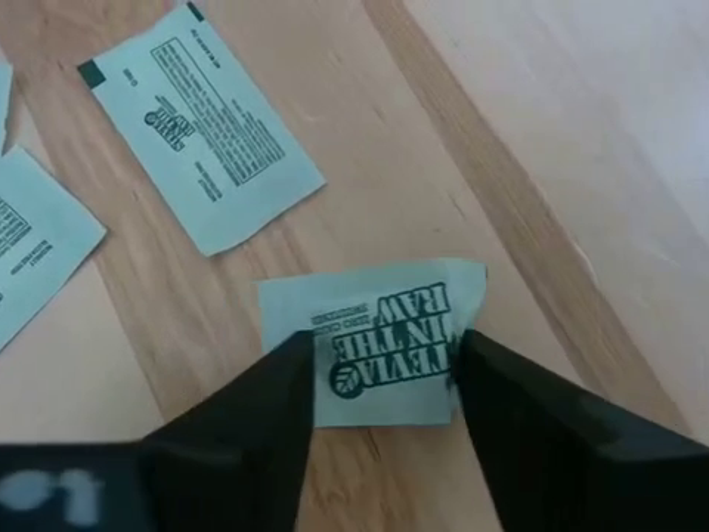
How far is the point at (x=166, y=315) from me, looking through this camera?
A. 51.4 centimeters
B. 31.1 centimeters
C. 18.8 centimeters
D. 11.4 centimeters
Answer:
D
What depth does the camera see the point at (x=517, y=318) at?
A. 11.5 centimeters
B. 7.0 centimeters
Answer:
A
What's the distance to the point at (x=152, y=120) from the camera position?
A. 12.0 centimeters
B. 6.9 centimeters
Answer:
A
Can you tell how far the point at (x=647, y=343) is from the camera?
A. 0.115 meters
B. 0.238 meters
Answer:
A
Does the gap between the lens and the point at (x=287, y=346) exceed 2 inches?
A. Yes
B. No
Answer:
A
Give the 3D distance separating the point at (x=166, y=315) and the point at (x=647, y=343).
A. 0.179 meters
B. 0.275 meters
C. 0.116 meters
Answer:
C
